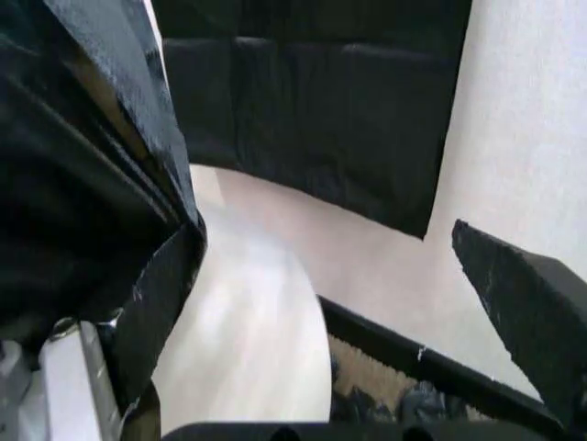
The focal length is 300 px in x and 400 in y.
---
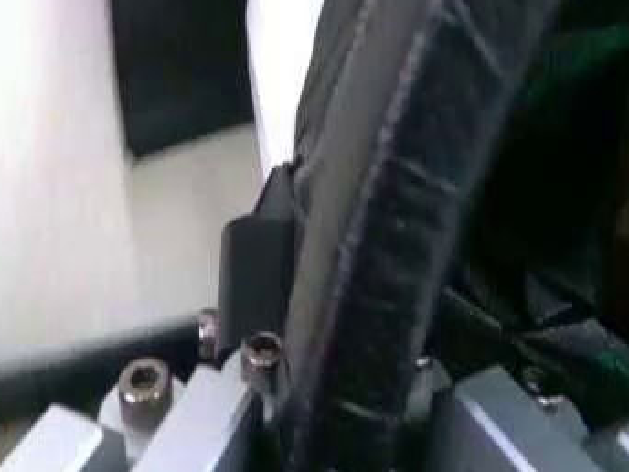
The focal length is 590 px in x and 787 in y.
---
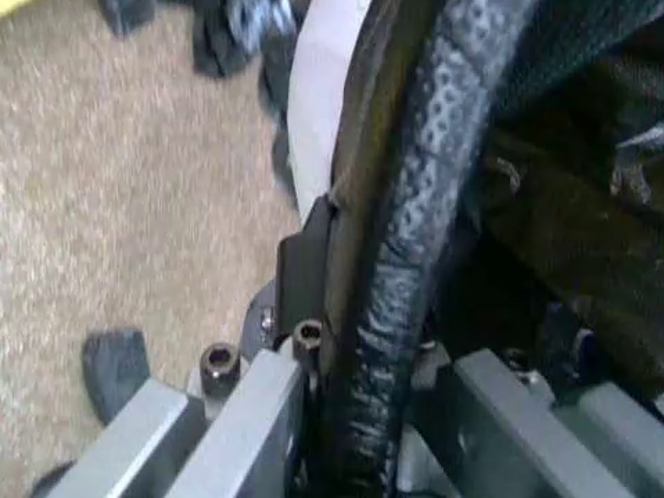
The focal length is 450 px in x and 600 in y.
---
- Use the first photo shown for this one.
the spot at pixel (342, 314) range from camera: 16.6in.
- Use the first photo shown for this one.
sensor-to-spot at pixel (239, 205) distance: 17.2in.
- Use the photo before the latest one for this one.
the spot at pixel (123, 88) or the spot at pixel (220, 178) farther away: The spot at pixel (220, 178).
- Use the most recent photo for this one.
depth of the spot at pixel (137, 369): 15.6in.
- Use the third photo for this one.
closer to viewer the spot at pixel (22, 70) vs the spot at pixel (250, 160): The spot at pixel (22, 70).
